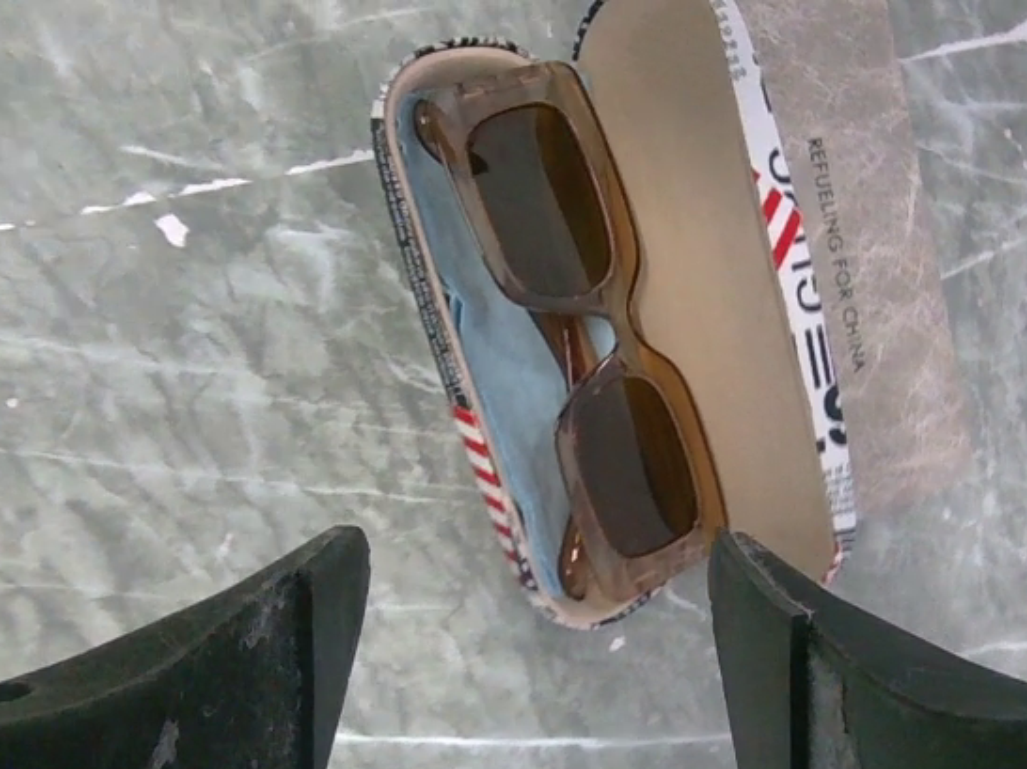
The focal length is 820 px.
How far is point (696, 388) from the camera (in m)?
0.226
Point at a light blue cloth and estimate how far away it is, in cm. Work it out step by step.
Location: (518, 380)
Edge pixels: (463, 349), (535, 325)
Span in pixels = sqrt((535 - 463)^2 + (349 - 325)^2) = 76 px
Actual span ≈ 2.0 cm
Depth = focal length * actual span / span in pixels = 820 * 2.0 / 76 = 21.6 cm
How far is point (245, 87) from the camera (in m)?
0.215
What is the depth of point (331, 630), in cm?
12.7
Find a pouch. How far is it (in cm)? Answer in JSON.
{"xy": [663, 57], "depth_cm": 19.1}
